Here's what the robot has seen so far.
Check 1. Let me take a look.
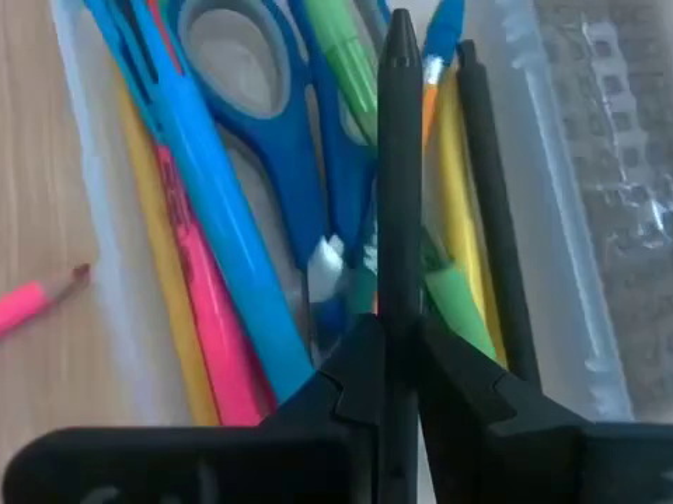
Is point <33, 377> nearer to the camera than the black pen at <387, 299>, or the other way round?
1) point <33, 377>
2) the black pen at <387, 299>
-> 2
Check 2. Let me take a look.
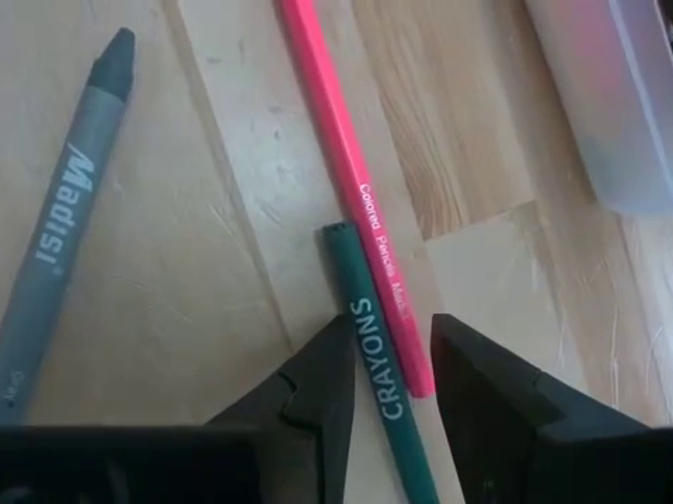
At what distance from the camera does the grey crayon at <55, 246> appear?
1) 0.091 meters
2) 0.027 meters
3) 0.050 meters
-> 1
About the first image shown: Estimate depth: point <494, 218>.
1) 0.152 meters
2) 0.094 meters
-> 1
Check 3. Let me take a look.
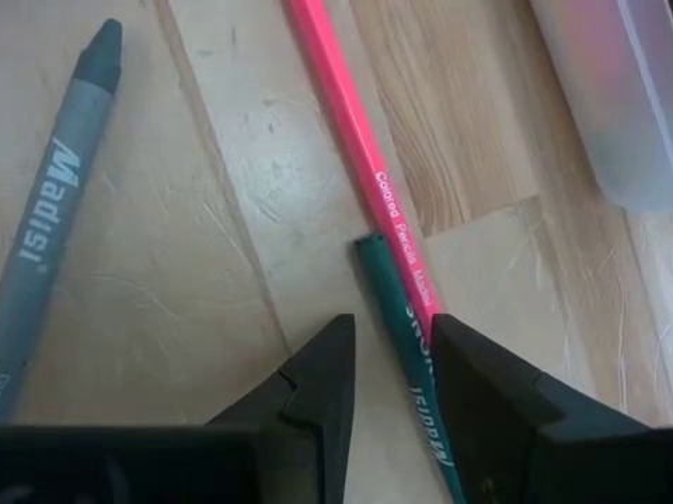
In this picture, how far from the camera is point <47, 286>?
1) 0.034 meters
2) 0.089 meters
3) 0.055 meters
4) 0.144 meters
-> 2
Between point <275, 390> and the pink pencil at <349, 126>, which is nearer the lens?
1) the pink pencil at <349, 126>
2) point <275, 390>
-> 2
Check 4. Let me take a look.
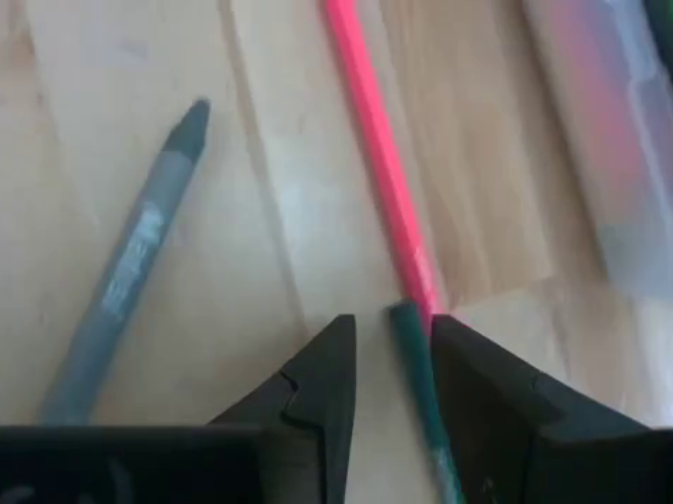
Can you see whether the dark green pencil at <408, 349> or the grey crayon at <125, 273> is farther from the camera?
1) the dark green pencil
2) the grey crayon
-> 1
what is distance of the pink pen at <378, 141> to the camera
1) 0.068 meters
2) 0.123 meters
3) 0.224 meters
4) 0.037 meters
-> 2
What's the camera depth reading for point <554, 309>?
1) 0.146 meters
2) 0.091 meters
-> 1
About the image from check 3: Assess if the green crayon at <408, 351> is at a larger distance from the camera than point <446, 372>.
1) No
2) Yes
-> 2
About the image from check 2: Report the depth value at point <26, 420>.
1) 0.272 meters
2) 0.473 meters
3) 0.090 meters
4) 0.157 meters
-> 3
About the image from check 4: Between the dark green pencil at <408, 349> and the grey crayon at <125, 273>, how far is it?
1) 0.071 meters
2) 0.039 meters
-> 1
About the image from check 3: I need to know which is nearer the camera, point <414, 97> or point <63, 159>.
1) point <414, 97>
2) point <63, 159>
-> 2
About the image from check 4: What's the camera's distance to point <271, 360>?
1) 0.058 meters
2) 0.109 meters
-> 2
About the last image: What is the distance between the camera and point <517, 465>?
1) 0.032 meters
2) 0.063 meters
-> 2
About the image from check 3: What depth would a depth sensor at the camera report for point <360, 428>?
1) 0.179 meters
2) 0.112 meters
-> 2
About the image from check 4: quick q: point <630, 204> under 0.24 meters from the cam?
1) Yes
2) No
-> 1
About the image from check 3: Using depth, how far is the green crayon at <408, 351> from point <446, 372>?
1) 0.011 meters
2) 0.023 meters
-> 2
